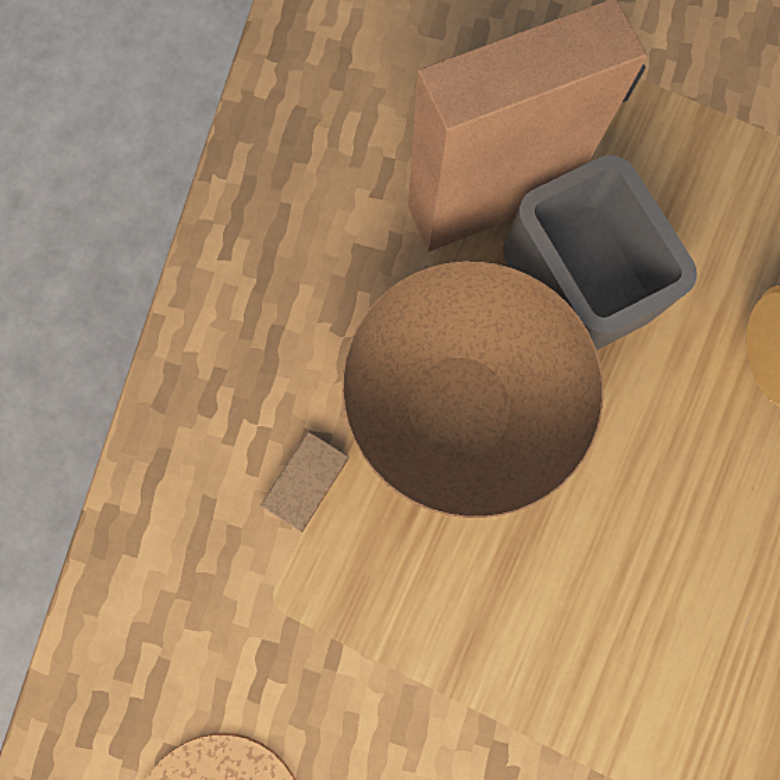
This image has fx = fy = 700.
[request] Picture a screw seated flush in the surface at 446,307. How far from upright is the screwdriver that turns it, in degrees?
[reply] approximately 56°
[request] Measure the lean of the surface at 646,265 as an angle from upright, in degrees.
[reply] approximately 0°
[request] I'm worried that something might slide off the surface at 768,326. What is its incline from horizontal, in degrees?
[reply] approximately 90°
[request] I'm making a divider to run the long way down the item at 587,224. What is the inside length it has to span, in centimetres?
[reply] approximately 7.8 centimeters
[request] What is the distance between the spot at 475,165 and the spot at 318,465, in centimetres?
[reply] approximately 19.3 centimeters
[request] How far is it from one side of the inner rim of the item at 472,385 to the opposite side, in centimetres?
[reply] approximately 13.7 centimeters
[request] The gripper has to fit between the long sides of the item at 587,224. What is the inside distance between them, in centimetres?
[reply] approximately 5.8 centimeters
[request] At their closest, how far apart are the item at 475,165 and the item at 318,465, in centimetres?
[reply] approximately 14.1 centimeters
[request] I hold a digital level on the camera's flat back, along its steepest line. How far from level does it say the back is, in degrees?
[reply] approximately 11°
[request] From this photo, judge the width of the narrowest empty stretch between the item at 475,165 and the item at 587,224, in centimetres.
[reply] approximately 0.4 centimeters
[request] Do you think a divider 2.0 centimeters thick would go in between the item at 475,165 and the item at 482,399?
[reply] yes
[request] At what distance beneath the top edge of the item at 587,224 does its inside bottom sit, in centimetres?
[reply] approximately 4.9 centimeters
